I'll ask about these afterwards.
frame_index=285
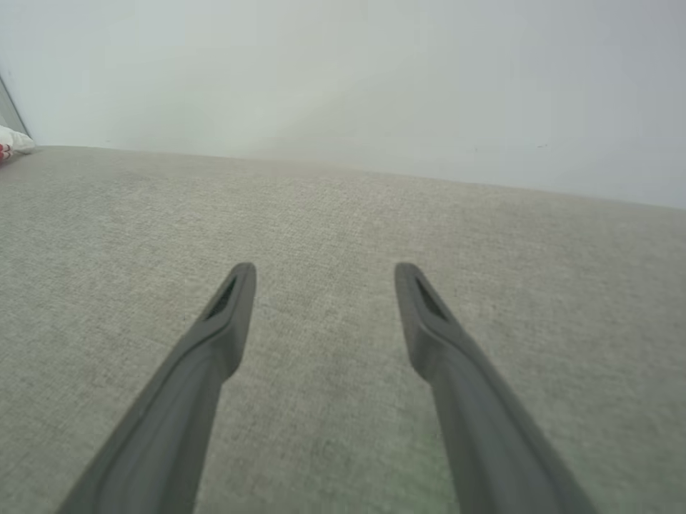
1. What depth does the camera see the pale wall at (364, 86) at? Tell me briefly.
That's 44.5 cm.
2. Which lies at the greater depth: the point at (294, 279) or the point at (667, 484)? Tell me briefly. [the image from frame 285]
Farther: the point at (294, 279)
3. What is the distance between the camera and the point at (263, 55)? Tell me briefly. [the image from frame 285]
46.3 cm, roughly.
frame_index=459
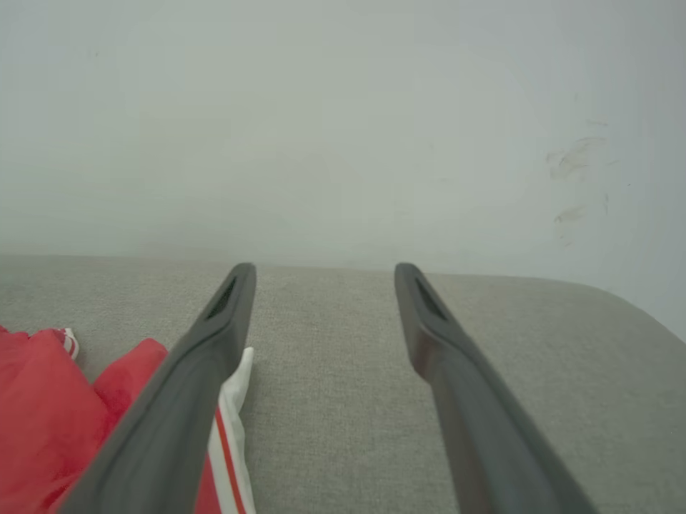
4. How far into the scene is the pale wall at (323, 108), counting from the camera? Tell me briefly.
Approximately 51.0 cm.
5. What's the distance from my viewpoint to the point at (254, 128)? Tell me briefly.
The depth is 52.3 cm.
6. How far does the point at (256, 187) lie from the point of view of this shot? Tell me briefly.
Roughly 56.4 cm.
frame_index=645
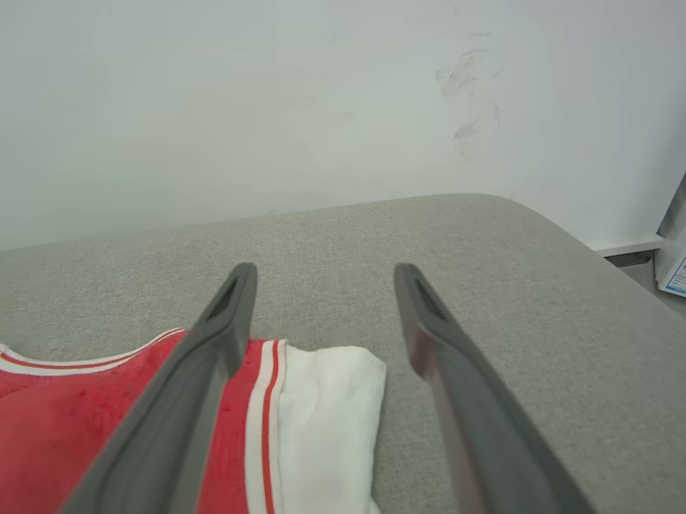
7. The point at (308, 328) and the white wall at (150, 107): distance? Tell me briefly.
I get 44.3 cm.
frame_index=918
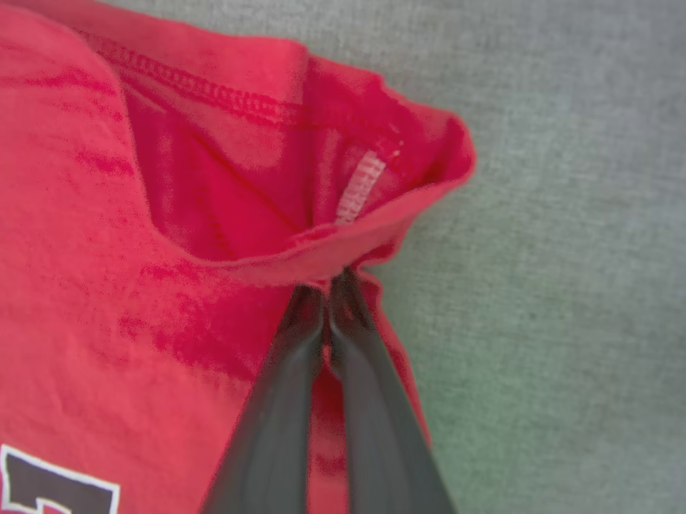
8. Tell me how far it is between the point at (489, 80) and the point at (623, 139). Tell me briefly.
About 3.3 cm, straight-line.
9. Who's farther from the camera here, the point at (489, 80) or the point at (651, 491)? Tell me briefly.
The point at (651, 491).
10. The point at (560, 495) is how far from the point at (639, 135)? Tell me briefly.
Roughly 10.2 cm.
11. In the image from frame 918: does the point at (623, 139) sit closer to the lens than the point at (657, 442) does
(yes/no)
yes
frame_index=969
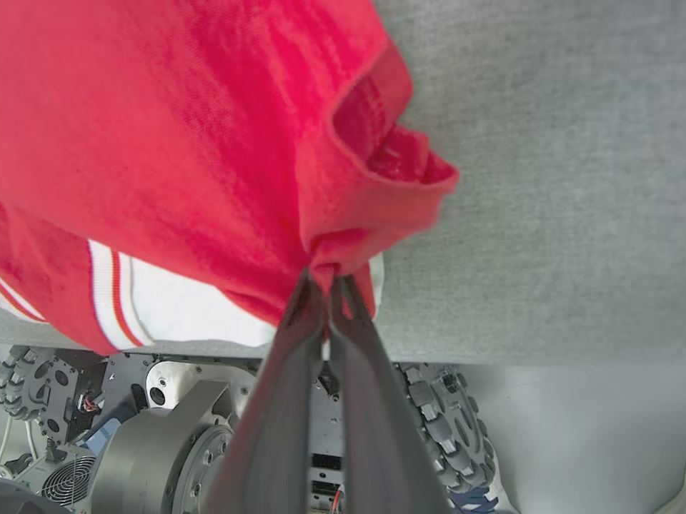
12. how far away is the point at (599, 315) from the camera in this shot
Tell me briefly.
It's about 11.9 cm away.
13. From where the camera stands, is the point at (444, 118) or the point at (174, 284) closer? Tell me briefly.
The point at (444, 118) is in front.
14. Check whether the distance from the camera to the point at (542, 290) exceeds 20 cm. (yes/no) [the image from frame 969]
no
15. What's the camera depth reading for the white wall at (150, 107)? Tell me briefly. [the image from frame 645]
Somewhere near 48.7 cm.
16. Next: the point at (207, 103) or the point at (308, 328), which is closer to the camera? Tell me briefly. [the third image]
It looks like the point at (308, 328) is nearer.
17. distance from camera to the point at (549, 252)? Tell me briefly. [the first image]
Maybe 18.4 cm.
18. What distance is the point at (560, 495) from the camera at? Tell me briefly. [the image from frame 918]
I'd estimate 10.5 cm.
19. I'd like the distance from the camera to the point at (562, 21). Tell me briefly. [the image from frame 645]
Somewhere near 52.6 cm.
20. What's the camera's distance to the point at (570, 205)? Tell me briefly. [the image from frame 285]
23.3 cm or so.
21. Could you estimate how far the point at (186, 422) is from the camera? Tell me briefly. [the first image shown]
The depth is 6.3 cm.
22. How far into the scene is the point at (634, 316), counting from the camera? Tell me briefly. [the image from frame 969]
Approximately 11.5 cm.
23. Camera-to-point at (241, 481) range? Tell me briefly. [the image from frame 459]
That's 17.3 cm.
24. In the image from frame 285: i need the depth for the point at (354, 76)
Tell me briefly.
Its depth is about 44.3 cm.
